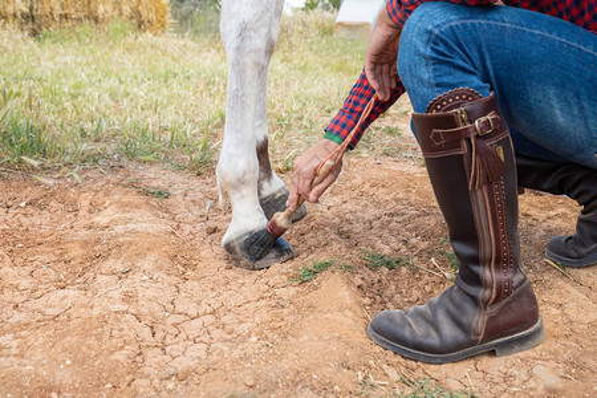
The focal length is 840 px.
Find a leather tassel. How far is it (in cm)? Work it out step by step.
Pixel: (484, 165)
Opposite edges: (482, 139), (484, 183)
Apparent size = sqrt((484 - 482)^2 + (183 - 139)^2) = 44 px
Real size: about 7.2 cm
Distance = focal length * real size / apparent size = 840 * 7.2 / 44 = 137.5 cm
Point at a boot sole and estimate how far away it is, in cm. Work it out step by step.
Pixel: (470, 352)
Opposite edges: (374, 341), (541, 341)
Apparent size = 541 - 374 = 167 px
Real size: about 29.2 cm
Distance = focal length * real size / apparent size = 840 * 29.2 / 167 = 146.9 cm
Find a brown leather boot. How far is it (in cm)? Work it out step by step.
Pixel: (474, 240)
Opposite edges: (466, 357), (474, 92)
Apparent size = sqrt((474 - 466)^2 + (357 - 92)^2) = 265 px
Real size: about 44.9 cm
Distance = focal length * real size / apparent size = 840 * 44.9 / 265 = 142.3 cm
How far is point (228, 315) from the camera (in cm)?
157.5
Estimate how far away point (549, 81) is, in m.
1.411
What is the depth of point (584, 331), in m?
1.519
